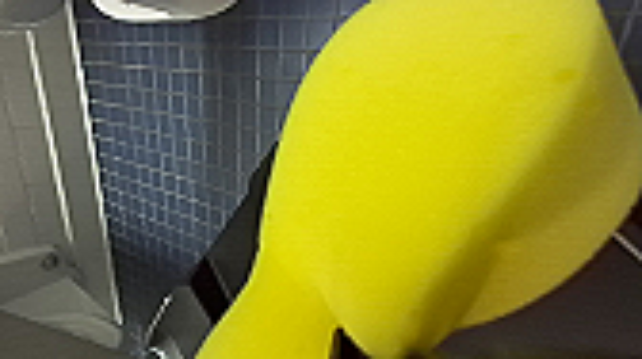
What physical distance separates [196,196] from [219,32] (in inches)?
14.89

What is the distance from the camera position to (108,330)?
860 mm

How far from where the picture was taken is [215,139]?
73.2 centimetres

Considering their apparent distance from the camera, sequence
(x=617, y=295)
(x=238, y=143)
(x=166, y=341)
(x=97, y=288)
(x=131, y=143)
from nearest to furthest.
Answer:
(x=617, y=295) < (x=166, y=341) < (x=238, y=143) < (x=131, y=143) < (x=97, y=288)

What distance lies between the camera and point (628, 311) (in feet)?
0.701

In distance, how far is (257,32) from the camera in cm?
61.0

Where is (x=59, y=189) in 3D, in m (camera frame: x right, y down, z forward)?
(-0.730, 0.019, 0.958)

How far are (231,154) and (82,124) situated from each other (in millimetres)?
554

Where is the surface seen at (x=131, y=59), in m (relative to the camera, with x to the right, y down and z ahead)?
(-0.434, -0.297, 0.800)

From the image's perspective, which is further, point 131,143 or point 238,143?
point 131,143

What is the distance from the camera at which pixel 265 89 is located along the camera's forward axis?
637mm

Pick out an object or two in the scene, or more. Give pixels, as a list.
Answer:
- yellow sponge [441, 162]

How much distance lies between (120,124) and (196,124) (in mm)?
292

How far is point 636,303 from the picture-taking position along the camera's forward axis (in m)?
0.211

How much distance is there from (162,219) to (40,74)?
0.487 meters

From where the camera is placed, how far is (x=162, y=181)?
2.827ft

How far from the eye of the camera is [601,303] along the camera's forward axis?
0.218m

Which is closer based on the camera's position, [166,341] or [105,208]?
[166,341]
